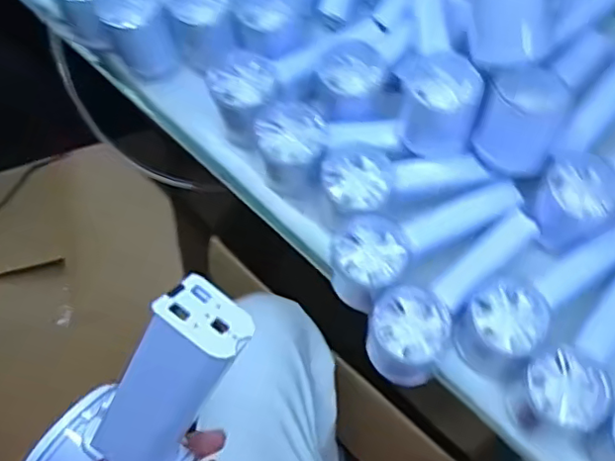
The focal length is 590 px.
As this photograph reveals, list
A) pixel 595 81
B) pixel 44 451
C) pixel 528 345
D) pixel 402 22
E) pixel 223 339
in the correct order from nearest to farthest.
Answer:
pixel 223 339, pixel 44 451, pixel 528 345, pixel 595 81, pixel 402 22

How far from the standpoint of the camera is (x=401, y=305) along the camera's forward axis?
399 millimetres

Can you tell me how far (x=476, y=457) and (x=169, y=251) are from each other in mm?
625

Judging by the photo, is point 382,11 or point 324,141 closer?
point 324,141

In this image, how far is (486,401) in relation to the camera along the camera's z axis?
16.38 inches

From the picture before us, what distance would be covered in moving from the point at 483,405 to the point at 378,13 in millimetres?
330

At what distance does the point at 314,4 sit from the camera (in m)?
0.51

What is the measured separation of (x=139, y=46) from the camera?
54.2 centimetres

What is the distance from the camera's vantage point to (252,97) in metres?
0.47

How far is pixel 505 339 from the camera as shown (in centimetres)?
37.4

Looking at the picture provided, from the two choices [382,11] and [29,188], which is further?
[29,188]

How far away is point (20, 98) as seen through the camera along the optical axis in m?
1.77

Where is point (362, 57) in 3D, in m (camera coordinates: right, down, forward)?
(0.047, -0.137, 0.473)

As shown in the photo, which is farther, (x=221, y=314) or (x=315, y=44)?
(x=315, y=44)

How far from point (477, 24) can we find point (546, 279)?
0.605 feet

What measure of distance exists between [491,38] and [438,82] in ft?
0.15

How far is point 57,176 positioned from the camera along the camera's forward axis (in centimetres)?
103.8

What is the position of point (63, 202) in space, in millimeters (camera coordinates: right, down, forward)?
(-396, -43, 1037)

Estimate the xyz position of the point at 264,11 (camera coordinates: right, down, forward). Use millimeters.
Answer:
(-32, -179, 500)

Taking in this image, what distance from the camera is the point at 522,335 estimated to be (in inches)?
14.76

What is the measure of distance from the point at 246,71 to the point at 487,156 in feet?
0.67

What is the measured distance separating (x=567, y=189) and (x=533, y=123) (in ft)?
0.18

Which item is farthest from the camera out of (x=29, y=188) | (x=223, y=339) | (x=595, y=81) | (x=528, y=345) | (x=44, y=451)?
(x=29, y=188)
